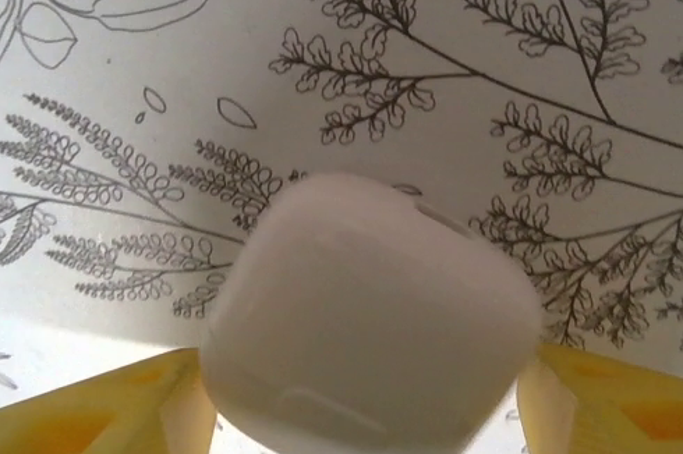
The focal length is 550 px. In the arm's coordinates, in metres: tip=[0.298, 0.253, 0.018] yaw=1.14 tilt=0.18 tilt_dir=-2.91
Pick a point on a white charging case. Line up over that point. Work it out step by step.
White charging case: at (374, 330)
Where the gripper would land: (367, 371)
Offset right in the image ≈ 0.002 m
Offset up in the image ≈ 0.019 m
Image right, in the arm's axes = (cos(yaw), sin(yaw)) = (cos(1.14), sin(1.14)) = (0.418, 0.909)
Image up, in the arm's axes = (-sin(yaw), cos(yaw)) = (-0.909, 0.418)
Move = offset right × image right + offset up × image up = 0.002 × (0.418, 0.909) + 0.019 × (-0.909, 0.418) = (-0.016, 0.010) m
Target = tip + move = (0.298, 0.253) + (-0.016, 0.010) = (0.282, 0.263) m
Length of the move = √((-0.016)² + 0.010²) = 0.019 m
Lined up before moving (within 0.02 m)? 0.019 < 0.02, so yes
